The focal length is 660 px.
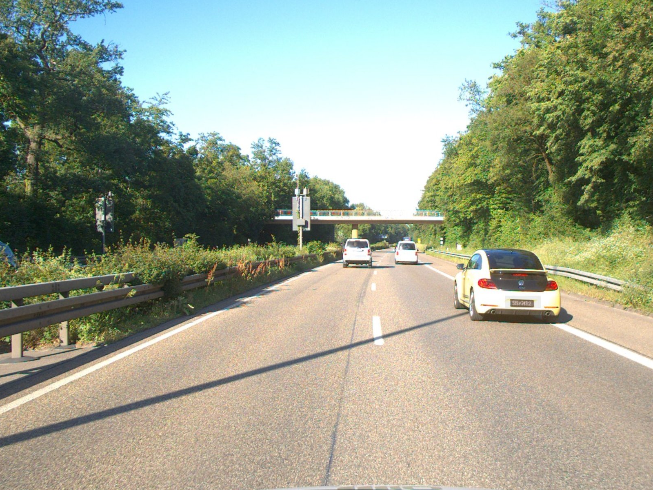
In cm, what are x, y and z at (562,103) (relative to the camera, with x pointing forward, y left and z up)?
(3016, -1096, 626)

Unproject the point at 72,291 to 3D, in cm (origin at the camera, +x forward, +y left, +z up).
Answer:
(1076, 407, -71)

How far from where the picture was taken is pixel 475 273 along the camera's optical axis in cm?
1406

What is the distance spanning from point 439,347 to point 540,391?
2992 millimetres

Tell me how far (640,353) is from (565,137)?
1121 inches

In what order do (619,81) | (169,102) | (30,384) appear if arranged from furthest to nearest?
(169,102)
(619,81)
(30,384)

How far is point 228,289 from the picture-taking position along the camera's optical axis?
725 inches

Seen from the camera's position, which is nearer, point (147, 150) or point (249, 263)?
point (249, 263)

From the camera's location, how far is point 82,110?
39.1 m

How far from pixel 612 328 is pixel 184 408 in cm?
942

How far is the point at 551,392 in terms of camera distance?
22.6 ft

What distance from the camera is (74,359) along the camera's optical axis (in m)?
8.60

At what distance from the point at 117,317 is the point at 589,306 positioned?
12.1 m

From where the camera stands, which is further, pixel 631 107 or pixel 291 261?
pixel 291 261

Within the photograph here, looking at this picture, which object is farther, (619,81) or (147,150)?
(147,150)

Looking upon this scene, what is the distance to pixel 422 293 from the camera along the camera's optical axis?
20.2 m

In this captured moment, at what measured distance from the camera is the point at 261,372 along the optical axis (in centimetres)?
782

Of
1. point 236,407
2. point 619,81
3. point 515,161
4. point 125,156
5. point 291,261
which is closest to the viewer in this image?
point 236,407

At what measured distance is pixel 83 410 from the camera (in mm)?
6071

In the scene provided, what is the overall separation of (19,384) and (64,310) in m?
2.35

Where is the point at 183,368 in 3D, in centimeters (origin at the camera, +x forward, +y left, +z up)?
(807, 173, -142)

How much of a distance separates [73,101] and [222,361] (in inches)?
1402

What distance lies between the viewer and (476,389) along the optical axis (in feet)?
23.5
